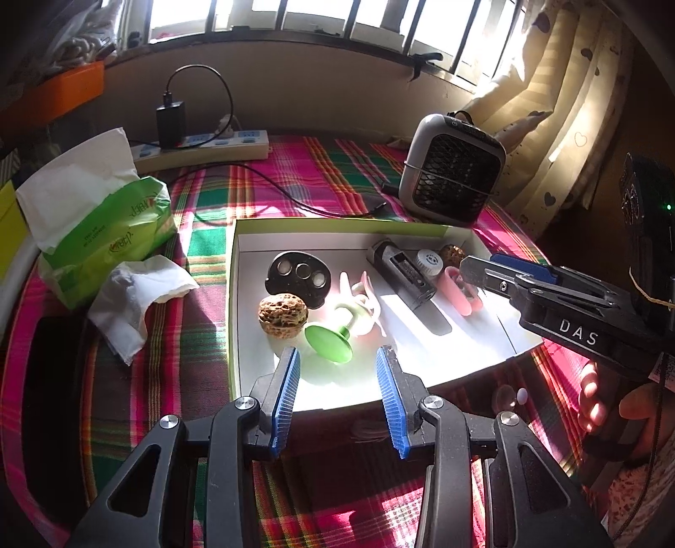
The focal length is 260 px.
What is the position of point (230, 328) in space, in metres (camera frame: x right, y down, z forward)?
(-0.058, 0.022, 0.132)

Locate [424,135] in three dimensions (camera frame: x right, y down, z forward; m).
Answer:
(0.096, -0.166, 0.239)

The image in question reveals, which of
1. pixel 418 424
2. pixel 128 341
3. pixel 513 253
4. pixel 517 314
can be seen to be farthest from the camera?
pixel 513 253

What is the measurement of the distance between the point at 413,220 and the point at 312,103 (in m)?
0.350

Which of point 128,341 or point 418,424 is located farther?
point 128,341

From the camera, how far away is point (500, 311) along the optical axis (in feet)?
0.725

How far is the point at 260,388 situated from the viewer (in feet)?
0.289

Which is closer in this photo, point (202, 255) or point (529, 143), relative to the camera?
point (202, 255)

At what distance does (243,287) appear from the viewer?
0.187 metres

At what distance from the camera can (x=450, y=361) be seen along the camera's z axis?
183 millimetres

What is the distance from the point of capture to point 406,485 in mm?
121

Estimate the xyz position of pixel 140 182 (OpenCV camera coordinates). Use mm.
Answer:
(-182, -97, 176)

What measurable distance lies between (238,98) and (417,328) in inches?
19.83

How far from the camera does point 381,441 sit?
0.138m

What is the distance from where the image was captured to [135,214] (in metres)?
0.168

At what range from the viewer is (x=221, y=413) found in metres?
0.071

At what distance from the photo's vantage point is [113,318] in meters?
0.137

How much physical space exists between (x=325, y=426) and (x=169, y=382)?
0.333 ft

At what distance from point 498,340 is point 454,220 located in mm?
162

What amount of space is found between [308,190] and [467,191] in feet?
0.632

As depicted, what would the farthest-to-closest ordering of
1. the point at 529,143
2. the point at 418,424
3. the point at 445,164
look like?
the point at 529,143
the point at 445,164
the point at 418,424

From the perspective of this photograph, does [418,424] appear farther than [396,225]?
No

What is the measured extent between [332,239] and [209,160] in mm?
238
